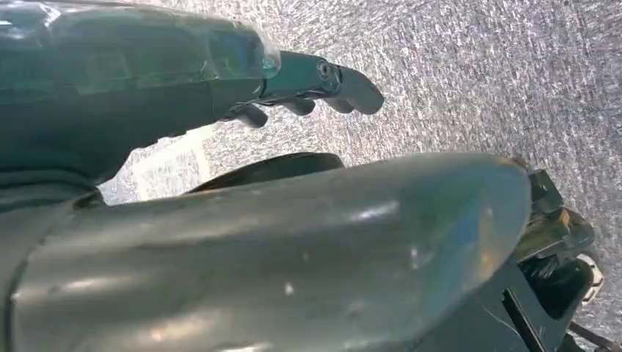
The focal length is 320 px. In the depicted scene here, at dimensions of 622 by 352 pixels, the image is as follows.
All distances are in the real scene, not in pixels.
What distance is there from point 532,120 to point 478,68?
0.10 metres

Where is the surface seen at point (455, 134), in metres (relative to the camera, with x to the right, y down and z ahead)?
(0.210, -0.072, 0.482)

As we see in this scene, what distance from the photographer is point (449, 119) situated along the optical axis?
48.4cm

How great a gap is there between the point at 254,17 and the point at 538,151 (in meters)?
0.58

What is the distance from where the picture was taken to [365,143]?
56.5 centimetres

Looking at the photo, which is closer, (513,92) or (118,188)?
(513,92)

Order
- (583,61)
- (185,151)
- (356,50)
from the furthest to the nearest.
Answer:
1. (185,151)
2. (356,50)
3. (583,61)

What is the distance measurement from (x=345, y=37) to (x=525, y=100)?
0.30 metres

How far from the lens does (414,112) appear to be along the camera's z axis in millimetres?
512

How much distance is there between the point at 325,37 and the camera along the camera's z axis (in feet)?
1.90

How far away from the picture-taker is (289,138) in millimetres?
655

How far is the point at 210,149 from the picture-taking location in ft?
2.60

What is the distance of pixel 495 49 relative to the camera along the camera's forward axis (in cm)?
43.9

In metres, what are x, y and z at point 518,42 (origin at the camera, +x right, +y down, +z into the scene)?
(0.270, -0.188, 0.424)

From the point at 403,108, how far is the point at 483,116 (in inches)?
4.80

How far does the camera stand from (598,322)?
418 mm

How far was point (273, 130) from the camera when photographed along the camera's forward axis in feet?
2.22

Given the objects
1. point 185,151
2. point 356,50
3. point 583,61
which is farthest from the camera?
point 185,151

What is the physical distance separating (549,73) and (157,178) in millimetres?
956

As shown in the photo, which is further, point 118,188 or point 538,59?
point 118,188

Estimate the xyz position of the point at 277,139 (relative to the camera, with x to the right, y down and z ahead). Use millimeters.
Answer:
(-87, -89, 672)

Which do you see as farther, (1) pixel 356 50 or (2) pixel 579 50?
(1) pixel 356 50

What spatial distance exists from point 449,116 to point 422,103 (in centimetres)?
4.7
